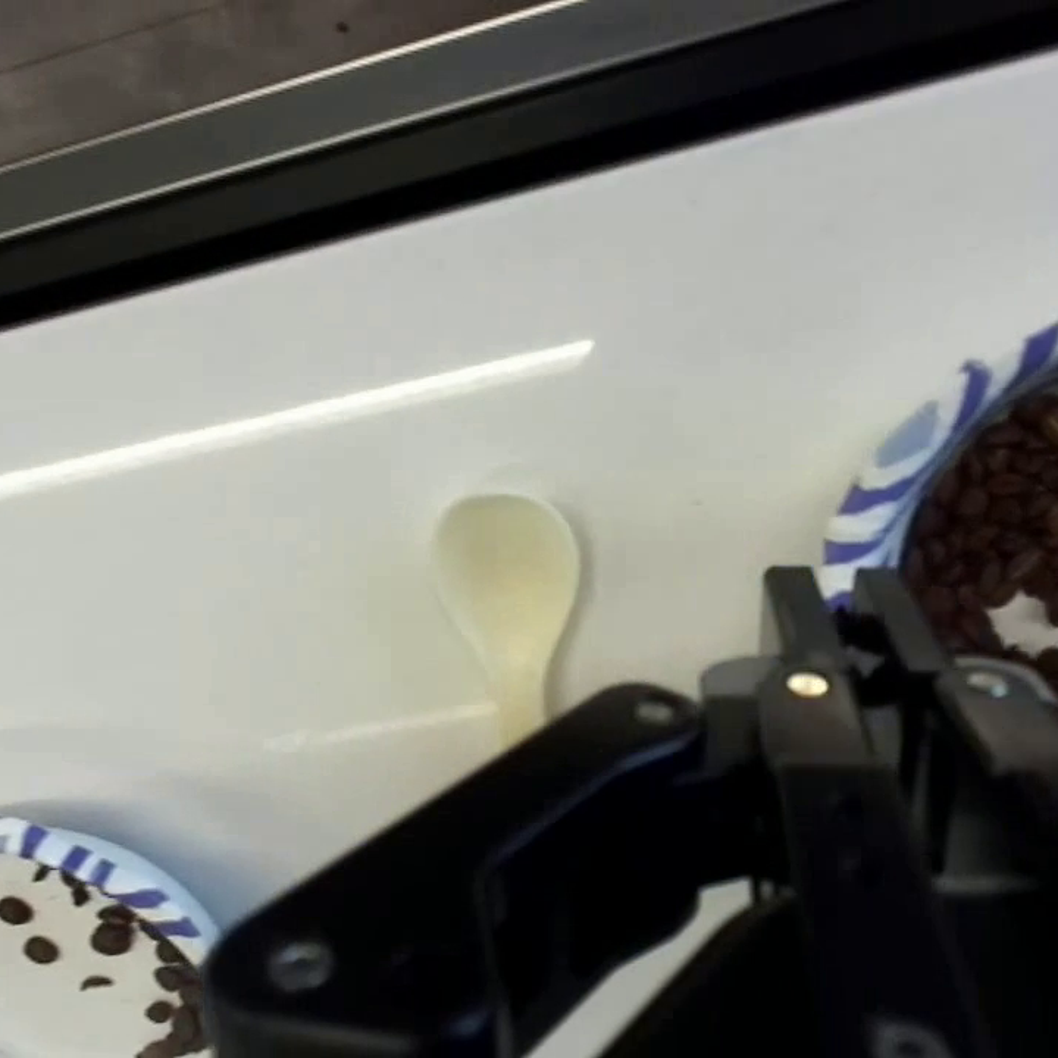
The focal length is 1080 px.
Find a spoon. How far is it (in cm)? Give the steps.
Position in the image: (504, 548)
Edges: (460, 633), (578, 582)
Size in the image = √((578 - 460)² + (633 - 582)²) = 129 px
Actual size ≈ 3.3 cm
Distance = focal length × actual size / size in the image = 1080 × 3.3 / 129 = 27.6 cm
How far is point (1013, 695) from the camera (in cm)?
12.6
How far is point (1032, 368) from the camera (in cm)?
21.4
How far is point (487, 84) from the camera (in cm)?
28.8
